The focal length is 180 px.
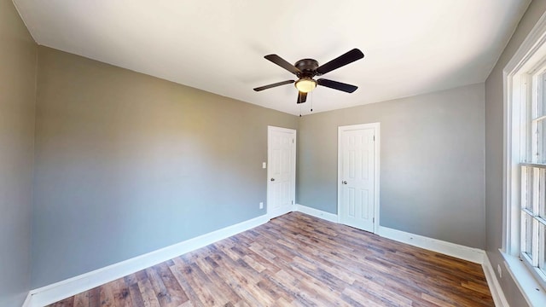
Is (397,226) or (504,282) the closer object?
(504,282)

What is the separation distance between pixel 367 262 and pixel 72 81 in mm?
4072

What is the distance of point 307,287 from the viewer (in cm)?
200

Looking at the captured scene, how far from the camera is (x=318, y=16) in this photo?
1334mm

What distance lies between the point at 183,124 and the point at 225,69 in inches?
42.4

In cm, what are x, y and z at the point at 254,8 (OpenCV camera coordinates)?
(-13, -101, 128)

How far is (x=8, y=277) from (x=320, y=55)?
122 inches

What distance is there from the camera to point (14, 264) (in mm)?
1422

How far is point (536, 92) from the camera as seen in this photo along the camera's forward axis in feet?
4.73

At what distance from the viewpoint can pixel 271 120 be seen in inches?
158

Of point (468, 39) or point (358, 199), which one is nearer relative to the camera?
point (468, 39)

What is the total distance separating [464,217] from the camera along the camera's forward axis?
2545 millimetres

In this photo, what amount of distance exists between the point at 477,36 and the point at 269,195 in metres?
3.57

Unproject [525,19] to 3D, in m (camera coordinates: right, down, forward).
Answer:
(1.76, -0.94, 1.28)

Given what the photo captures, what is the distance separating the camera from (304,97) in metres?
2.35

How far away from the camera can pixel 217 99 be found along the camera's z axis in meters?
3.09

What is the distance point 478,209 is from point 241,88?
370 centimetres

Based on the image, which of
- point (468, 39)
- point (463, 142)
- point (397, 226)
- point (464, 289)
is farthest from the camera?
point (397, 226)

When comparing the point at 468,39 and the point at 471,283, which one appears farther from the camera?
the point at 471,283

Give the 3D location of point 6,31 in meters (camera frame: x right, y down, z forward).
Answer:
(-1.80, -0.82, 1.23)

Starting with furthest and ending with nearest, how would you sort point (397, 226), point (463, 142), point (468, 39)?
point (397, 226)
point (463, 142)
point (468, 39)

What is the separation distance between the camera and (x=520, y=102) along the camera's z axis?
155 cm

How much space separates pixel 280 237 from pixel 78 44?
3499mm
